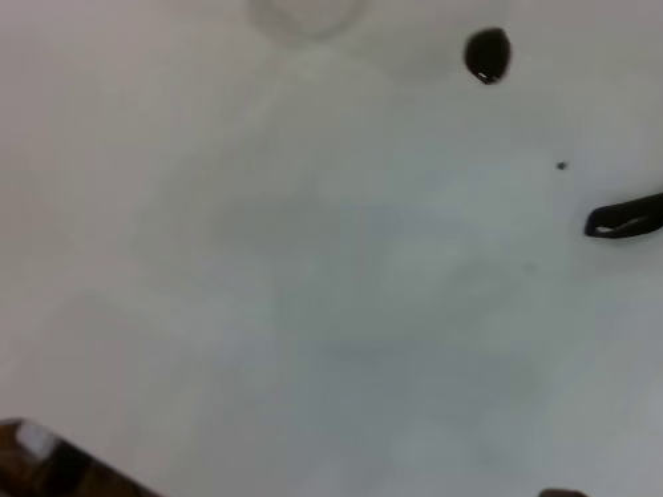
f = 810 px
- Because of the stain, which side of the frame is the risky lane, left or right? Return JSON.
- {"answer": "right"}
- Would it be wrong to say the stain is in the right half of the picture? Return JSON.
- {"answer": "no"}
